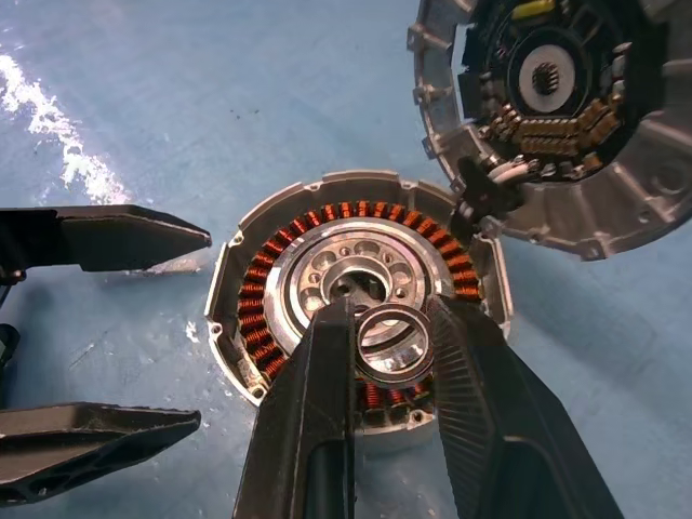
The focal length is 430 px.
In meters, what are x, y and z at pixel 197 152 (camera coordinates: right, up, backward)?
(-0.077, 0.059, -0.230)

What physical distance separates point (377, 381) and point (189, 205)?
142mm

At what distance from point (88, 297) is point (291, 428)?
6.15 inches

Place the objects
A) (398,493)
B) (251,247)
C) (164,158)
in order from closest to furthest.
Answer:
(398,493) < (251,247) < (164,158)

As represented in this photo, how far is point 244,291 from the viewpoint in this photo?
0.148 metres

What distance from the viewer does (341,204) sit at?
6.38 inches

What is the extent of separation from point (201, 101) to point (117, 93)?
0.060m

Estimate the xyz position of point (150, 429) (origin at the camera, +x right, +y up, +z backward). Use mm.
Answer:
(-49, -44, -110)

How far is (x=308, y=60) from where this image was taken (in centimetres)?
27.3

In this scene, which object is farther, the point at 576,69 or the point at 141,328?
the point at 141,328

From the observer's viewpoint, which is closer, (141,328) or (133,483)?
(133,483)

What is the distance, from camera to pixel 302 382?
7.0 cm

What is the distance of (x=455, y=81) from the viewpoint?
0.420 ft

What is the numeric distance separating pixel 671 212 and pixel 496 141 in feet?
0.172

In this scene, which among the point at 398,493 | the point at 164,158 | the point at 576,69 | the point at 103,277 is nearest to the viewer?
the point at 576,69

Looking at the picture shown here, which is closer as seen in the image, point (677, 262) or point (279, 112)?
point (677, 262)

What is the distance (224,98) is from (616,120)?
8.60 inches

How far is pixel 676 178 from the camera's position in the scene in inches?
3.38

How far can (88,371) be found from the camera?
162 millimetres

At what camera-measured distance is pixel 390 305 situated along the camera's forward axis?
0.118 m

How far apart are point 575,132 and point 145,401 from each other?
160 millimetres

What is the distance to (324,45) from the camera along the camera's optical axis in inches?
11.05

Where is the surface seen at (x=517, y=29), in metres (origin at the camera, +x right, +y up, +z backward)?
(0.044, 0.059, -0.107)
